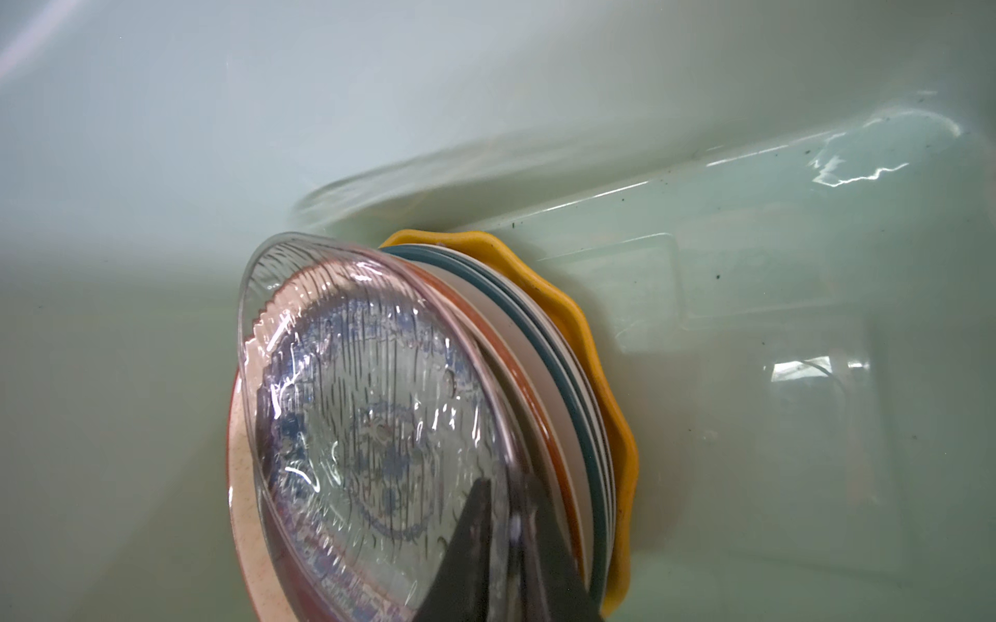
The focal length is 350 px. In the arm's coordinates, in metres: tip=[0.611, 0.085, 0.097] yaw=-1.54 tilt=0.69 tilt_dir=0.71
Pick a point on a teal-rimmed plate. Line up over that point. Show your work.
Teal-rimmed plate: pixel (544, 345)
Where the gripper would land: (573, 421)
Error right in the picture ≈ 0.006 m (measured parallel to the ground, though from here the point appears left of the landing spot)
Error up in the picture ≈ 0.037 m
Picture right, in the arm's axes = (cos(yaw), sin(yaw)) = (cos(-1.54), sin(-1.54)) = (0.031, -1.000)
Picture up, in the arm's axes = (-sin(yaw), cos(yaw)) = (1.000, 0.031)
Move = error right × picture right + error up × picture up = 0.006 × (0.031, -1.000) + 0.037 × (1.000, 0.031) = (0.037, -0.005) m
Goal = tip + move = (0.611, 0.085) + (0.037, -0.005) = (0.648, 0.080) m
Distance to move = √(0.037² + (-0.005)²) = 0.037 m
Lined up before moving (within 0.02 m)? 0.037 ≥ 0.02, so no
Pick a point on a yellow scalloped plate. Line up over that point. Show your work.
Yellow scalloped plate: pixel (624, 456)
Where the gripper would land: (573, 421)
Error right in the picture ≈ 0.025 m
Error up in the picture ≈ -0.003 m
Picture right, in the arm's axes = (cos(yaw), sin(yaw)) = (cos(-1.54), sin(-1.54)) = (0.031, -1.000)
Picture up, in the arm's axes = (-sin(yaw), cos(yaw)) = (1.000, 0.031)
Move = error right × picture right + error up × picture up = 0.025 × (0.031, -1.000) + (-0.003) × (1.000, 0.031) = (-0.002, -0.025) m
Goal = tip + move = (0.611, 0.085) + (-0.002, -0.025) = (0.609, 0.060) m
Distance to move = √((-0.002)² + (-0.025)²) = 0.025 m
Lined up before moving (within 0.02 m)? 0.025 ≥ 0.02, so no
